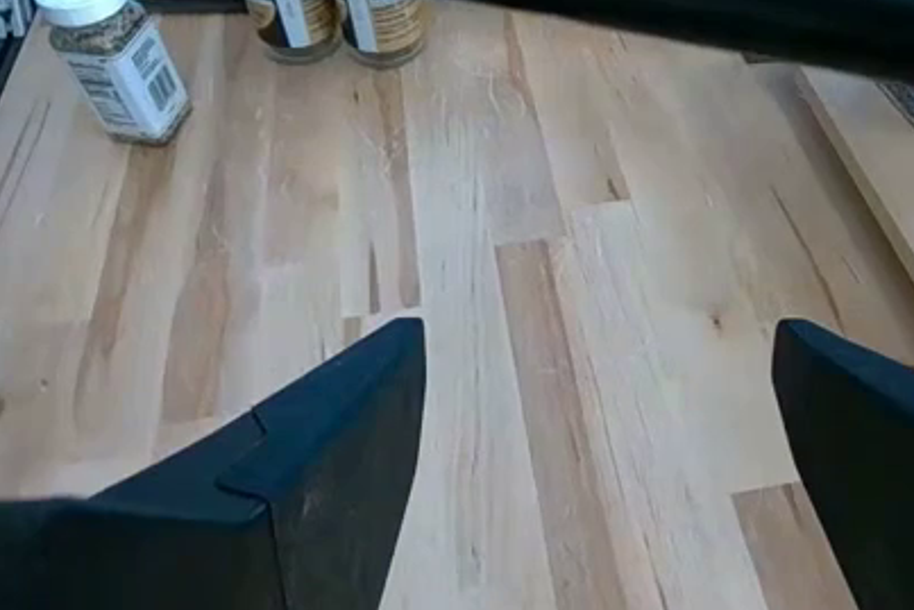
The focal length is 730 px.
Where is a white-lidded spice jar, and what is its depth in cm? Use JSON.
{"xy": [105, 39], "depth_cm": 41.1}
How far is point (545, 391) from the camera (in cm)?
37.0
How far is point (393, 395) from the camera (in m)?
0.088
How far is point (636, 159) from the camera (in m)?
0.468
